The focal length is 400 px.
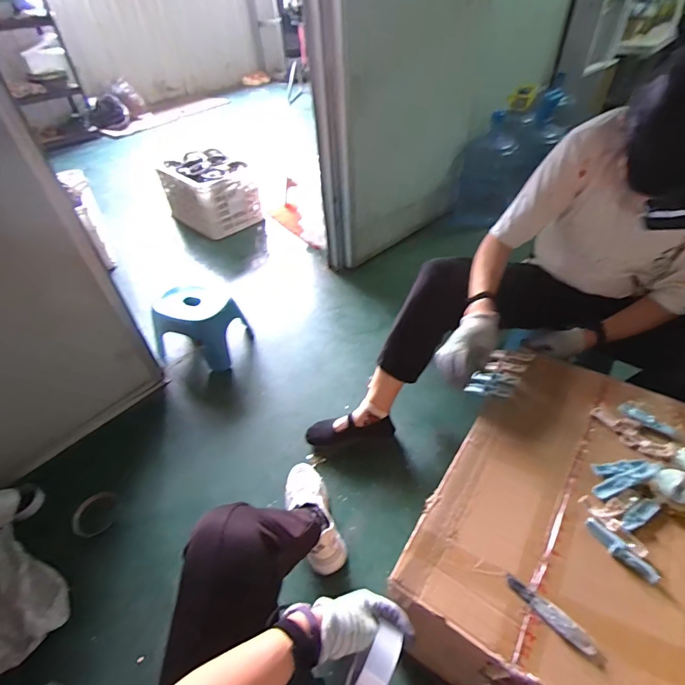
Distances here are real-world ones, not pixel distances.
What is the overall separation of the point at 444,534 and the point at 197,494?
0.679 meters

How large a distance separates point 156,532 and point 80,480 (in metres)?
0.352

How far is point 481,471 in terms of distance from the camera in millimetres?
694

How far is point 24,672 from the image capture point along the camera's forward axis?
816 millimetres

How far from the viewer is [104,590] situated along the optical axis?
2.971 ft

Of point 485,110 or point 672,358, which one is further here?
point 485,110

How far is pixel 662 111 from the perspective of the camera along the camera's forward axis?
592 millimetres

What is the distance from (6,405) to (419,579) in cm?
102.0

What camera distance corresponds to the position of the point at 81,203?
1.715 meters

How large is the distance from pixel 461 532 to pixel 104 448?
3.508ft

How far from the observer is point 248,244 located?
192.5cm

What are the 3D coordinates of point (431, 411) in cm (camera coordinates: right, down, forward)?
(25.3, 19.7, 113.4)

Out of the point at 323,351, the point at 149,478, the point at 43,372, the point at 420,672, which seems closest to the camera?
the point at 420,672

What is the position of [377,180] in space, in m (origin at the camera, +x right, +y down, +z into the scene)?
(0.136, -0.634, 1.552)

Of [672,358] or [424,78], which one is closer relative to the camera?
[672,358]

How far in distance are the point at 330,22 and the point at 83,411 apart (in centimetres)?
133.6

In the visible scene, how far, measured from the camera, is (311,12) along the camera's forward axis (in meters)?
1.145

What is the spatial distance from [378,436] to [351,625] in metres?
0.596

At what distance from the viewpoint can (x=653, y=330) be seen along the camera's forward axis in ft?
3.042

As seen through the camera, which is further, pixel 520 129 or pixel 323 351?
pixel 520 129

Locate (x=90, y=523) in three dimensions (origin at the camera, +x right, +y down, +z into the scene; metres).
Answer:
(-0.680, 0.488, 1.069)

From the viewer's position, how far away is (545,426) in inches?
29.20

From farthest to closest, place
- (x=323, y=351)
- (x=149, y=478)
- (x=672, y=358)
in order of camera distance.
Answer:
1. (x=323, y=351)
2. (x=149, y=478)
3. (x=672, y=358)
